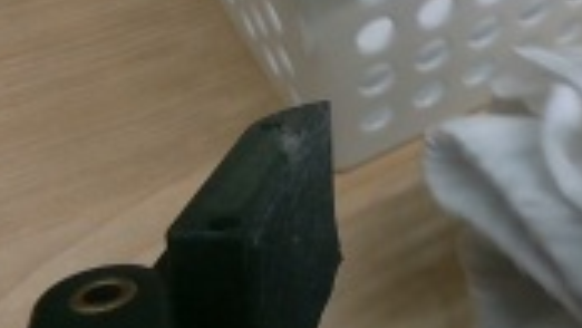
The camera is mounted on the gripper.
The image puts the surface at <38, 142> at a depth of 9 in.
Between the surface at <168, 266> and the surface at <259, 25>, the object deeper in the scene is the surface at <259, 25>.
In the real scene, the surface at <38, 142> and the surface at <329, 11> are separated by 4 in, point to point.
As far as I can tell, the surface at <199, 195> is 3 in from the camera.
From the viewpoint of this photo, the surface at <11, 138> is 9 in away.
